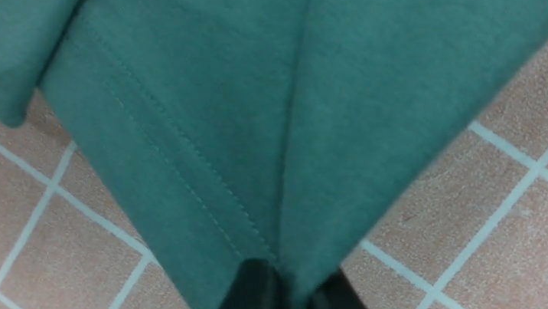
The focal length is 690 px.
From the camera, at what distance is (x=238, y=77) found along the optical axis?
183 mm

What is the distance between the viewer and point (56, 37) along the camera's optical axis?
0.641 ft

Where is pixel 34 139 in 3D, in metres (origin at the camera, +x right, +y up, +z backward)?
(-0.079, 0.005, -0.230)

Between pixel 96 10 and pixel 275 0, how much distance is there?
2.02 inches

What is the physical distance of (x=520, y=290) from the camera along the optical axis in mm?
204

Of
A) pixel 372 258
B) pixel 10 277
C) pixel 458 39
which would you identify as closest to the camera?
pixel 458 39

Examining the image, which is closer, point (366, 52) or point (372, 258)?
point (366, 52)

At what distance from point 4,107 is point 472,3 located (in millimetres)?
139

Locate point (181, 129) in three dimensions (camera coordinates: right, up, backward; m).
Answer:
(-0.024, 0.007, -0.180)

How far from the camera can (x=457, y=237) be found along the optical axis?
20.5 centimetres

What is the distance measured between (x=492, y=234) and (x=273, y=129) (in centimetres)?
7.4

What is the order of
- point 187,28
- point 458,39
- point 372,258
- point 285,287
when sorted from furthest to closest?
1. point 372,258
2. point 187,28
3. point 458,39
4. point 285,287

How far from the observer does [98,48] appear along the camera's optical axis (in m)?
0.191

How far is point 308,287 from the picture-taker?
104 millimetres

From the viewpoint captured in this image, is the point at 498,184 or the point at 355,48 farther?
the point at 498,184

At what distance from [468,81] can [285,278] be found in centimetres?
6.9

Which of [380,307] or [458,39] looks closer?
[458,39]

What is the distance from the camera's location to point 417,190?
0.670 ft

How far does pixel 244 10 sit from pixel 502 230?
9.7 cm

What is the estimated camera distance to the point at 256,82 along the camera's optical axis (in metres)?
0.182

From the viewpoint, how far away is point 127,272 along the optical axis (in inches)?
9.21

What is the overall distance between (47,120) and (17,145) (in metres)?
0.015

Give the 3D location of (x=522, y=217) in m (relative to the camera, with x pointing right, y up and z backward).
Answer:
(0.071, -0.018, -0.199)
